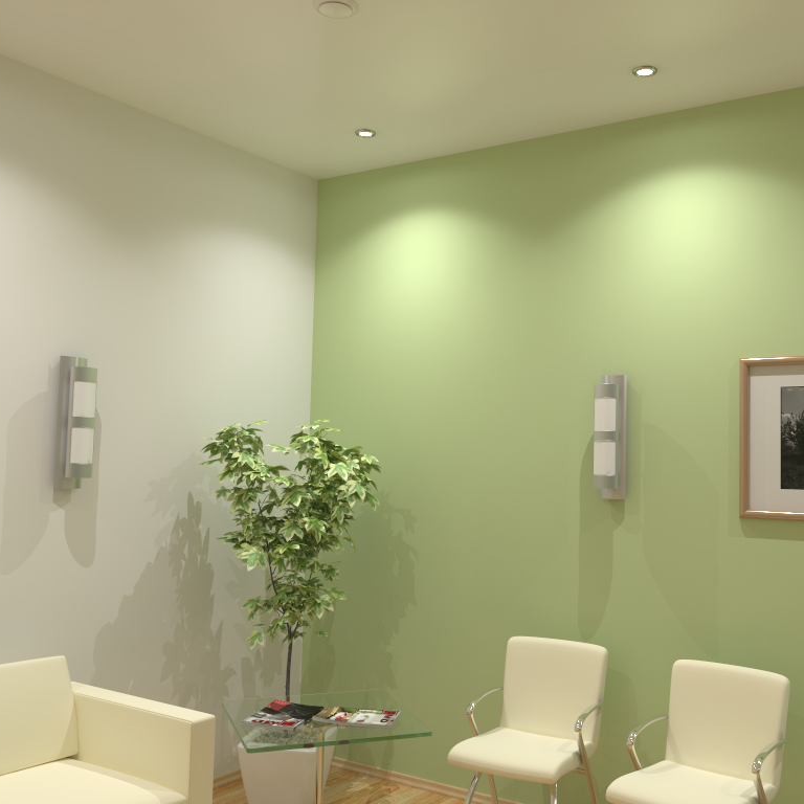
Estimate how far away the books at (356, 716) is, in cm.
388.6
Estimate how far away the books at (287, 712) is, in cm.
387.9
